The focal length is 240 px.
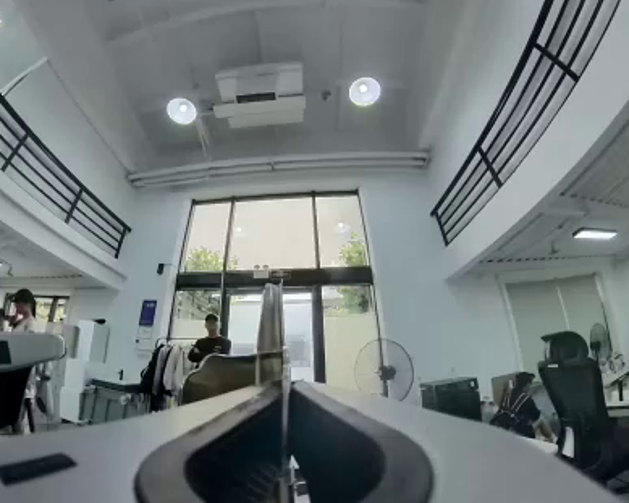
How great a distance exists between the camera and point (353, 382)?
3554 mm

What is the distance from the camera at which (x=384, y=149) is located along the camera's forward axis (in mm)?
5064

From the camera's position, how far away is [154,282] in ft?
12.759

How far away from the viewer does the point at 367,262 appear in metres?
4.430

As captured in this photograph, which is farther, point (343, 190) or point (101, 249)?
point (343, 190)

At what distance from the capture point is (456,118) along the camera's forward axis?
3534 mm

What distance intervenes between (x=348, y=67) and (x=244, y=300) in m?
4.832

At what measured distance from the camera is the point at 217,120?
4737 mm

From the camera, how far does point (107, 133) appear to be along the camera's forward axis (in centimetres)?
364.2

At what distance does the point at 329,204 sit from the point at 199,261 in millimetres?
2881

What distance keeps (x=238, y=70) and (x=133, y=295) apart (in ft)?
14.464

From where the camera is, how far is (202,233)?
473.5 centimetres

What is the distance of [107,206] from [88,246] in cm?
109.4

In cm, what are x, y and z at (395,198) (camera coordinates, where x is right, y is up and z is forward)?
(161.9, 106.7, 475.3)

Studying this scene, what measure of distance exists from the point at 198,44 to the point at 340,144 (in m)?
3.484

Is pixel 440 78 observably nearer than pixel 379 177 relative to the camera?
Yes

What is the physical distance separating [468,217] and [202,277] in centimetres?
470.3

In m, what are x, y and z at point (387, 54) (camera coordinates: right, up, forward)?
(1.440, 3.709, 3.856)

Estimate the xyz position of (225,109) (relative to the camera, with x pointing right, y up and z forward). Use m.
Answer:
(-1.569, 2.627, 3.917)

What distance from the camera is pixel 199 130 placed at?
4.205 metres

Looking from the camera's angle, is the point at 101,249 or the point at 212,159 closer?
the point at 101,249
